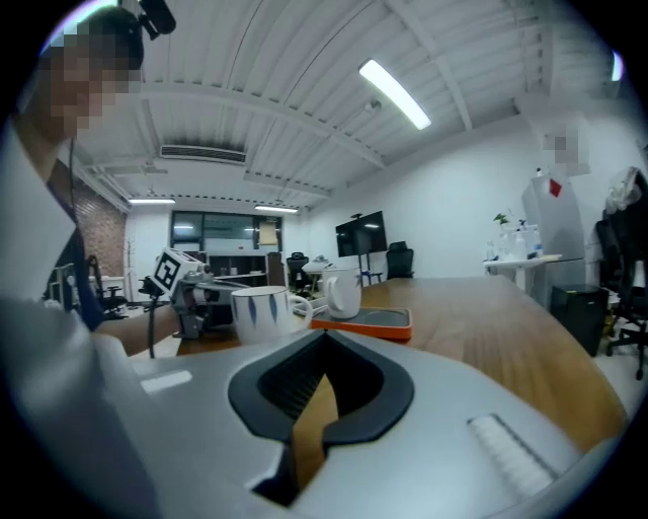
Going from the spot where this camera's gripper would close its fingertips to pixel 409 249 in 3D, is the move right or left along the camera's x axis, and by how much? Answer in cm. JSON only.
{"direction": "right", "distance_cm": 134.2}

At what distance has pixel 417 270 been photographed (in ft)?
7.680

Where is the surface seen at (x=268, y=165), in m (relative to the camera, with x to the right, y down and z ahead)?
(-1.194, -1.826, 2.739)

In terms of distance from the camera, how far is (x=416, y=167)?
88.25 inches

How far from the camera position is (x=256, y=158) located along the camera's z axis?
2409 millimetres

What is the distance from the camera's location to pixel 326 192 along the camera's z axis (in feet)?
13.000

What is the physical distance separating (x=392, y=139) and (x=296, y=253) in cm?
295.8

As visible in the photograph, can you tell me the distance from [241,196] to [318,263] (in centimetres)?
290.4

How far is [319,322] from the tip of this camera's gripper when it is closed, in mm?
181

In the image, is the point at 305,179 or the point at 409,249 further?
the point at 305,179

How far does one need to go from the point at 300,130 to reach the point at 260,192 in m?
2.161

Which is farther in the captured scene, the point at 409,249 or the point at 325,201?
the point at 325,201

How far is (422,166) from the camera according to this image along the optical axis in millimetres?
2155

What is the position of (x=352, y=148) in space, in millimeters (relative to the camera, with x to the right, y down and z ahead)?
(415, -1753, 2190)

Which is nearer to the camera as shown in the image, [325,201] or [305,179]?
[305,179]

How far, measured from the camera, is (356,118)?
1757mm

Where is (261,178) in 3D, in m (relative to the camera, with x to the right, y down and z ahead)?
(-1.450, -1.688, 3.013)

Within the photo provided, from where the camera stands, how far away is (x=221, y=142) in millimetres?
1831

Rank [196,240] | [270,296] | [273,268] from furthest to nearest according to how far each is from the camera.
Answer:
1. [196,240]
2. [273,268]
3. [270,296]

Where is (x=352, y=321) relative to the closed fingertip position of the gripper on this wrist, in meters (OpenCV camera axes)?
(0.050, 0.060, 0.140)

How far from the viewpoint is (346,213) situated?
360.1cm

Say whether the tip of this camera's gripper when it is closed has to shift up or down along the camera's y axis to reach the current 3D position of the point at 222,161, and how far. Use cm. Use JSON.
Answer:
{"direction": "up", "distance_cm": 152.8}

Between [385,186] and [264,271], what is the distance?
2670 millimetres

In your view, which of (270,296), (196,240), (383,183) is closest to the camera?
(270,296)

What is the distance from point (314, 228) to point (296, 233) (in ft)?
1.991

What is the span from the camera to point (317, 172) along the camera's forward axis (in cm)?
317.2

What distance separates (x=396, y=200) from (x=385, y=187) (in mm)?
397
